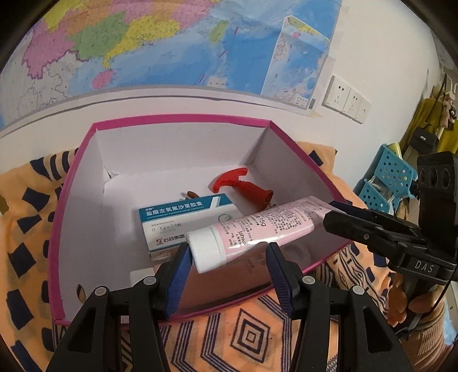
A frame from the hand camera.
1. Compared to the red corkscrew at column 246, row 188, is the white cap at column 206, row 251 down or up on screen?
down
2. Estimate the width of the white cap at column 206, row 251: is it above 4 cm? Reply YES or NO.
NO
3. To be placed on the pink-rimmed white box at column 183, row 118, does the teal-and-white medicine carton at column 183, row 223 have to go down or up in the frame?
up
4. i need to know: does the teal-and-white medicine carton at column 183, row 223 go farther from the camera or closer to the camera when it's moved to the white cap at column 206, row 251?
closer
